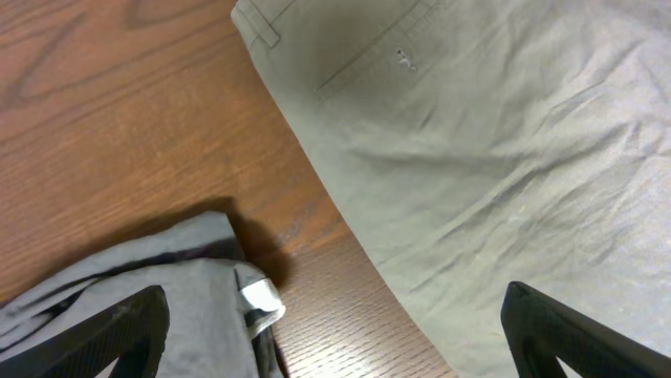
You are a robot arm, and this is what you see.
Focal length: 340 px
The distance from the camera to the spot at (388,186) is 26.0 cm.
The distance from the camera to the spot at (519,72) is 24.6 cm.
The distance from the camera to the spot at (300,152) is 28.4 cm.
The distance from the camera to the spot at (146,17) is 30.1 cm.
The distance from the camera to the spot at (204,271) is 26.5 cm.
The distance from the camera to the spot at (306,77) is 27.2 cm.
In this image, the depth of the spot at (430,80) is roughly 25.6 cm.
